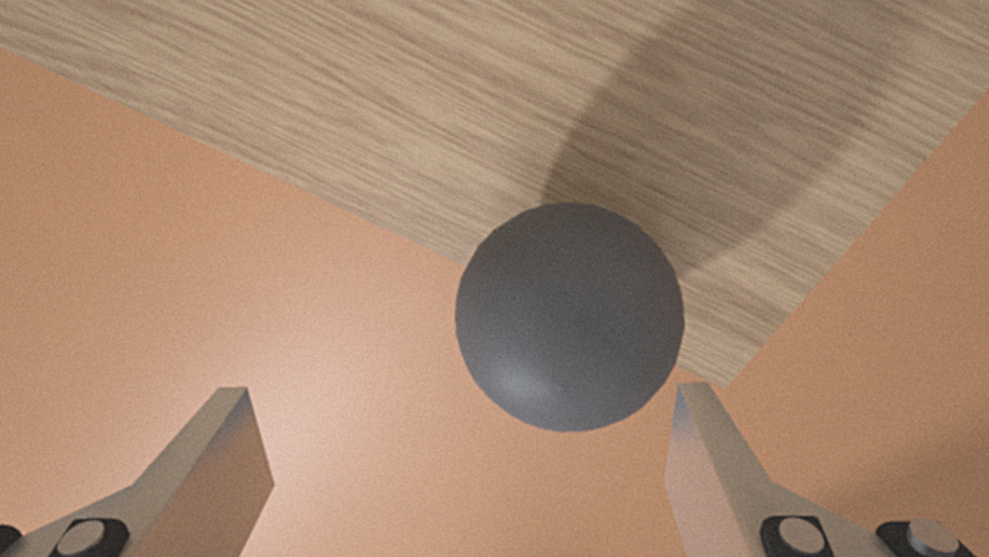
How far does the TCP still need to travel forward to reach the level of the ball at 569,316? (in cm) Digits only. 3.6
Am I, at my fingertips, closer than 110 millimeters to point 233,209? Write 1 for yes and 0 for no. 0
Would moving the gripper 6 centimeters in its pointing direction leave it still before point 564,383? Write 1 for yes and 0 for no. 0
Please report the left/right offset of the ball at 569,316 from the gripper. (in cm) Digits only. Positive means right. 2.2
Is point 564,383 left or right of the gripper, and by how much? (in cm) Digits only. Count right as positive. 2.2
